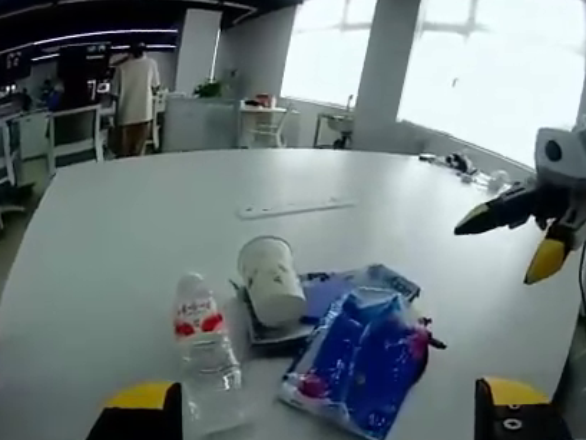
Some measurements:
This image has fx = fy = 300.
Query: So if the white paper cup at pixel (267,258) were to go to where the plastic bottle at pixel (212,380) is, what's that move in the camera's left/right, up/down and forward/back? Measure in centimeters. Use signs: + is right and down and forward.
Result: -2.7, 9.4, -10.1
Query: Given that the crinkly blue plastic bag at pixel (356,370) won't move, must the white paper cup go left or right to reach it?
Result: right
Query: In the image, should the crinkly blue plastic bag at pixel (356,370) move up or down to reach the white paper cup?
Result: up
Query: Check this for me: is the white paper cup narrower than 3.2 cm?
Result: no
